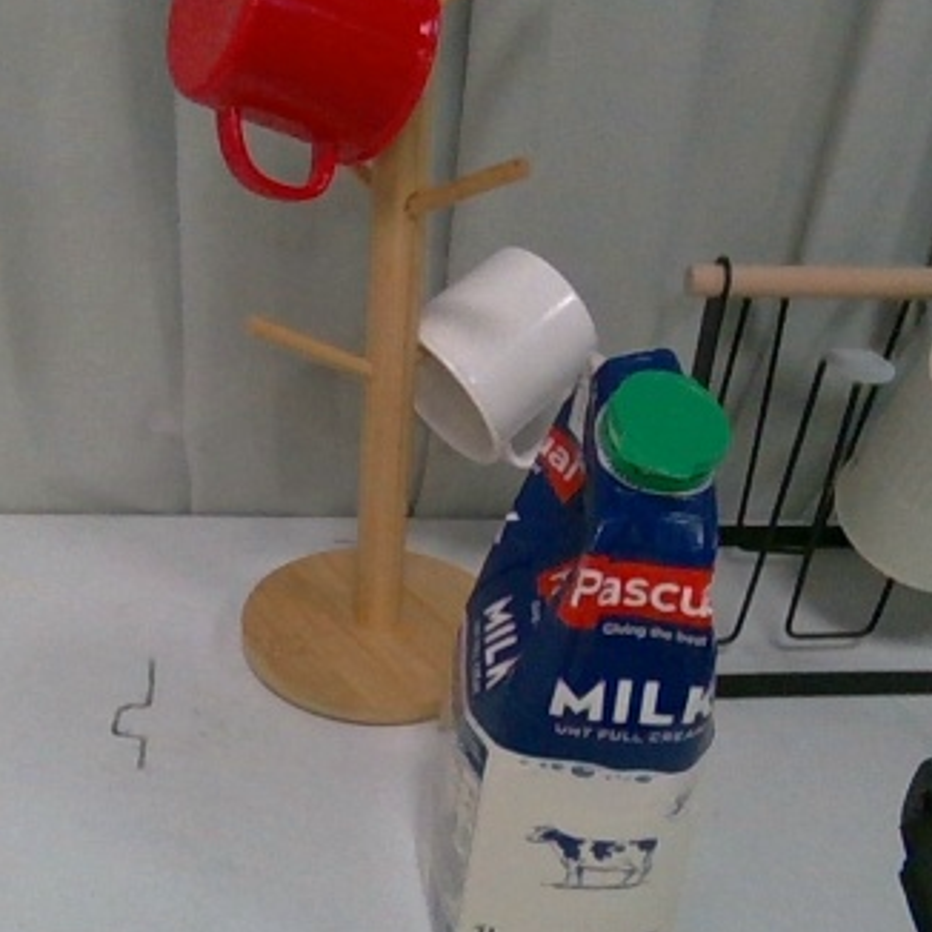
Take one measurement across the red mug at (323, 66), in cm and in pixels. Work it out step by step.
Physical span: about 8.7 cm
Endpoints: (173, 17), (418, 98)
Apparent span = sqrt((418 - 173)^2 + (98 - 17)^2) = 258 px
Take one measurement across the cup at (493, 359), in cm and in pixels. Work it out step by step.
Physical span: about 8.4 cm
Endpoints: (446, 438), (550, 267)
Apparent span = sqrt((550 - 446)^2 + (438 - 267)^2) = 200 px
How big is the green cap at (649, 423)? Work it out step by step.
Physical span: about 3.0 cm
Endpoints: (612, 398), (715, 466)
Apparent span = sqrt((715 - 612)^2 + (466 - 398)^2) = 123 px
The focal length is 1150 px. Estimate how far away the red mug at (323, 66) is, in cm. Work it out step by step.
Distance = focal length * physical span / apparent span = 1150 * 8.7 / 258 = 38.8 cm
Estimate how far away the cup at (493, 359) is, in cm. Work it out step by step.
Distance = focal length * physical span / apparent span = 1150 * 8.4 / 200 = 48.3 cm
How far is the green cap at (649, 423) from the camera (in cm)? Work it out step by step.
Distance = focal length * physical span / apparent span = 1150 * 3.0 / 123 = 28.0 cm
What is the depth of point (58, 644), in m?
0.54
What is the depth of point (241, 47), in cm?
35.4
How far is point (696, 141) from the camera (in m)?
0.51
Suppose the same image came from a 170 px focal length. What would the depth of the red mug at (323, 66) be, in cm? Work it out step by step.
Distance = focal length * physical span / apparent span = 170 * 8.7 / 258 = 5.7 cm
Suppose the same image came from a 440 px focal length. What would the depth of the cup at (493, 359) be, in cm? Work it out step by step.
Distance = focal length * physical span / apparent span = 440 * 8.4 / 200 = 18.5 cm
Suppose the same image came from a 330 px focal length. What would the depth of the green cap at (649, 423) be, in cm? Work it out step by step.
Distance = focal length * physical span / apparent span = 330 * 3.0 / 123 = 8.0 cm
